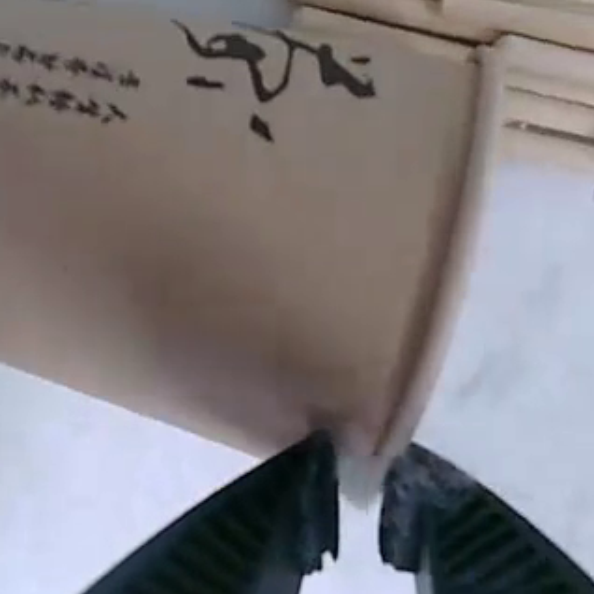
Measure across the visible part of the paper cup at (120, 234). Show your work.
Physical size ~ 6.2 cm
Edge pixels: (97, 395), (153, 14)
Size in pixels = sqrt((153 - 97)**2 + (395 - 14)**2) = 385 px
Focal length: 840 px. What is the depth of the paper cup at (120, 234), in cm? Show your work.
Depth = focal length * physical size / size in pixels = 840 * 6.2 / 385 = 13.5 cm
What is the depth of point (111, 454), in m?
0.175
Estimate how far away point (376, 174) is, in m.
0.123
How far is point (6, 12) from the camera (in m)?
0.129
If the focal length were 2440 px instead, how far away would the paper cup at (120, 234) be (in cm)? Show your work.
Depth = focal length * physical size / size in pixels = 2440 * 6.2 / 385 = 39.3 cm
